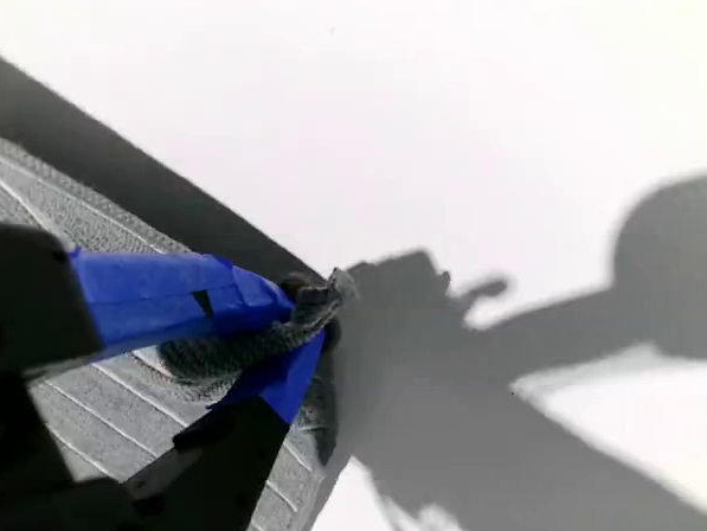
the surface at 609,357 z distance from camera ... 16.2 centimeters
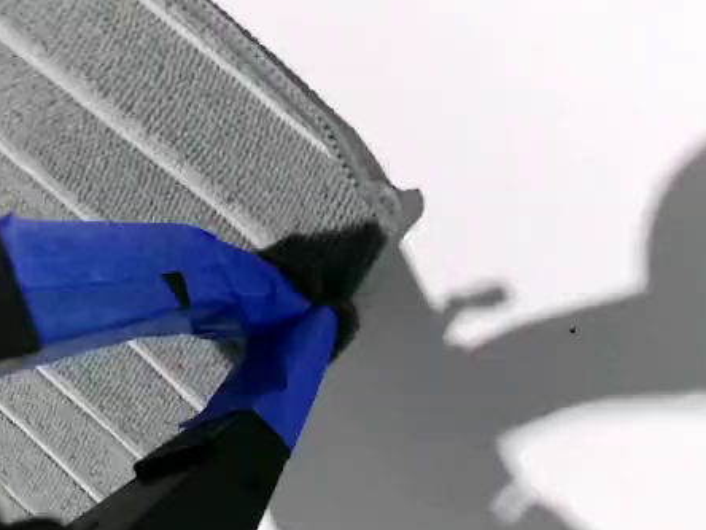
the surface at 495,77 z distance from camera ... 13.6 centimeters
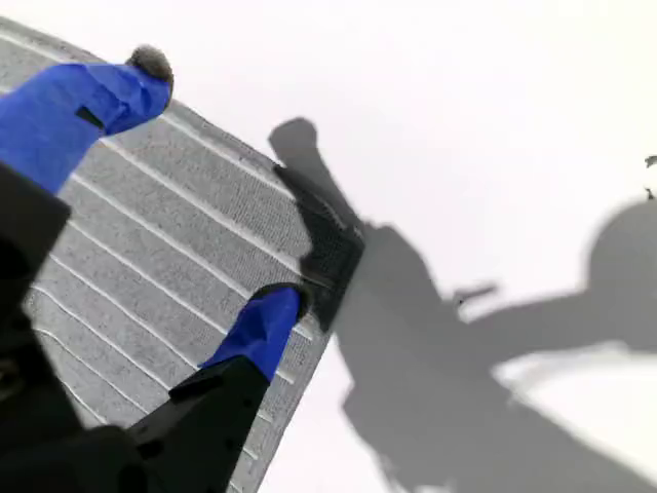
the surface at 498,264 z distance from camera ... 16.2 centimeters
